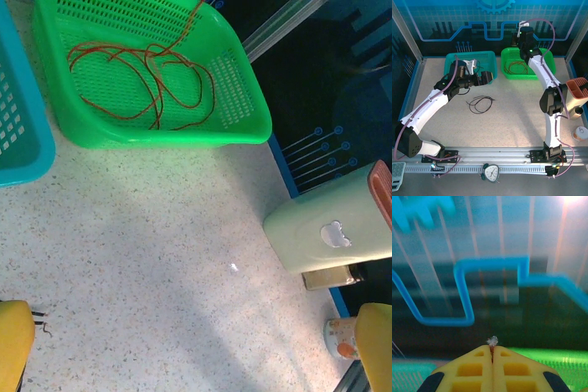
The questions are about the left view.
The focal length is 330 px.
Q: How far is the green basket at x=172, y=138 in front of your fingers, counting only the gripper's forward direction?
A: Close to 30.8 cm.
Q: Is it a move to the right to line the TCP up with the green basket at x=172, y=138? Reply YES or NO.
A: NO
